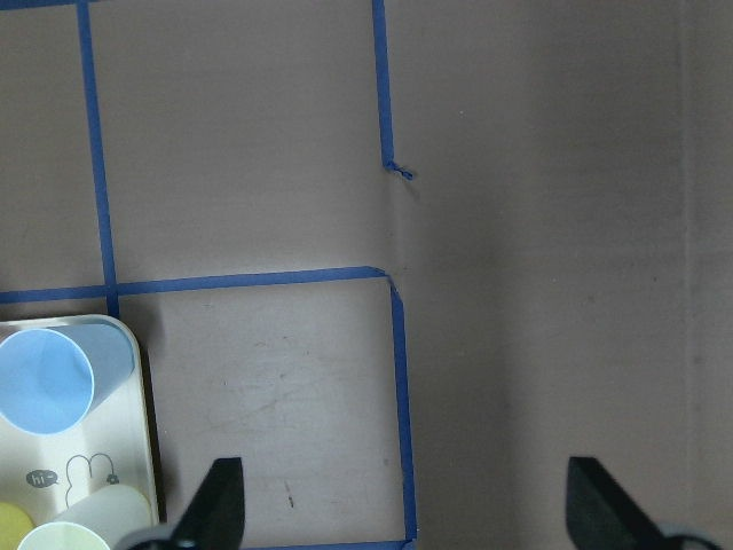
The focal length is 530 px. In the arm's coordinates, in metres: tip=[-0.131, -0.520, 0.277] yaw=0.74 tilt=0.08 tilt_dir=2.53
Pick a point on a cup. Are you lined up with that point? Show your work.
Cup: pixel (60, 371)
Where the gripper would land: (393, 335)
Offset right in the image ≈ -0.274 m
Offset up in the image ≈ -0.023 m
Image right, in the arm's axes = (cos(yaw), sin(yaw)) = (cos(0.74), sin(0.74)) = (0.738, 0.674)
Image up, in the arm's axes = (-sin(yaw), cos(yaw)) = (-0.674, 0.738)
Move = offset right · image right + offset up · image up = -0.274 · (0.738, 0.674) + (-0.023) · (-0.674, 0.738) = (-0.187, -0.202) m
Goal = tip + move = (-0.131, -0.520) + (-0.187, -0.202) = (-0.318, -0.722) m
Length of the move = √((-0.187)² + (-0.202)²) = 0.275 m
Lined up (within 0.02 m)? 0.275 ≥ 0.02, so no
